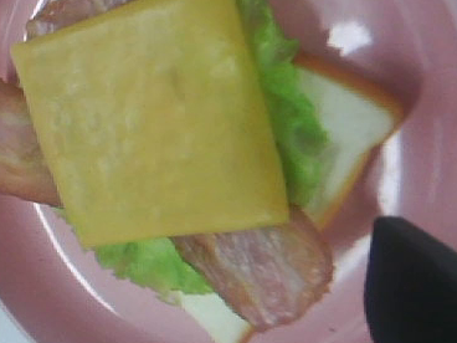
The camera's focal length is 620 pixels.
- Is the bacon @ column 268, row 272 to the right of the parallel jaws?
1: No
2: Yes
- 2
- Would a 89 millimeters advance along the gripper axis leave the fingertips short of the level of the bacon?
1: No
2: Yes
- 1
